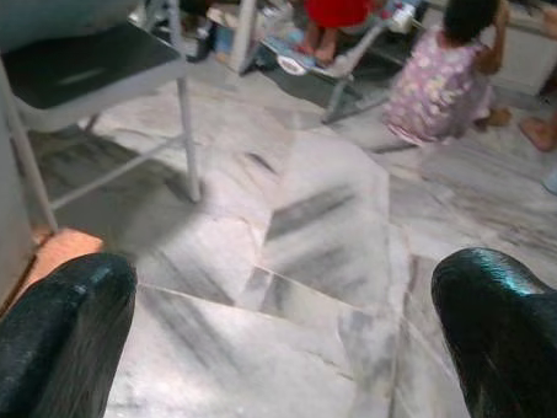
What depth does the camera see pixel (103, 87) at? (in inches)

The camera is separated from pixel (103, 87) by 34.7 in.

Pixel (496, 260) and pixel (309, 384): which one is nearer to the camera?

In the comparison between pixel (496, 260) and pixel (309, 384), the closer to the camera is pixel (496, 260).

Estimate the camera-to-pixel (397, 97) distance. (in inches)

In this image, the depth of pixel (397, 97) is roughly 67.1 in.

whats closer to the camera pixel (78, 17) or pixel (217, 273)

Comparing how far pixel (78, 17) and pixel (217, 273) are from the camera, the nearer is pixel (78, 17).

